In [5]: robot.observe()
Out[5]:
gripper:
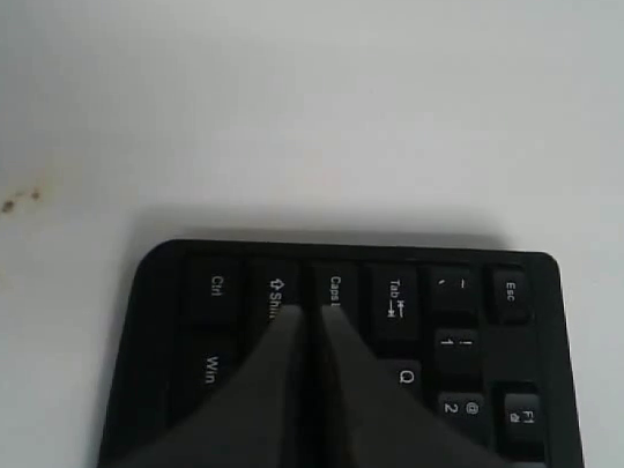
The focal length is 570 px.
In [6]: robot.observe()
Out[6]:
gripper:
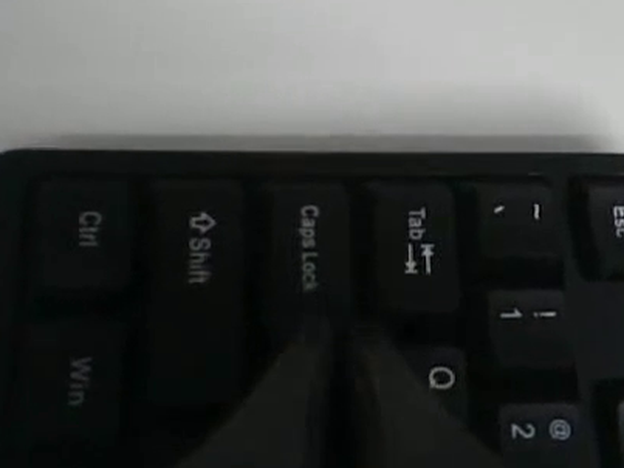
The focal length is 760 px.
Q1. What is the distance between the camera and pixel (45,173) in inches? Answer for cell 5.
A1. about 7.8 inches

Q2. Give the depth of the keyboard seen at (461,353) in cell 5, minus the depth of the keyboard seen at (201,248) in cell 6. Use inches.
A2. 1.9 inches

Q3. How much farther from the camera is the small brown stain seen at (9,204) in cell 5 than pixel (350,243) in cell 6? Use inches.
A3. 2.4 inches

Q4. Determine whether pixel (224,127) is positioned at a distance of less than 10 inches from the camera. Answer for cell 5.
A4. yes

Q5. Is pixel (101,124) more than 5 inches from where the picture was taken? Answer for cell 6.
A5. yes

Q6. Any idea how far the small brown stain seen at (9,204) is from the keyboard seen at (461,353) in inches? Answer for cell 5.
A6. about 6.2 inches

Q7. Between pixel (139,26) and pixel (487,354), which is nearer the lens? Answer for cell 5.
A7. pixel (487,354)

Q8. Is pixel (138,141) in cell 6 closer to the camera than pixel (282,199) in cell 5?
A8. yes

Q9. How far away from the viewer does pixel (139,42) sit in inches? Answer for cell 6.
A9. about 6.3 inches

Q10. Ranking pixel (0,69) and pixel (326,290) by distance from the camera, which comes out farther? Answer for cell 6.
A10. pixel (0,69)

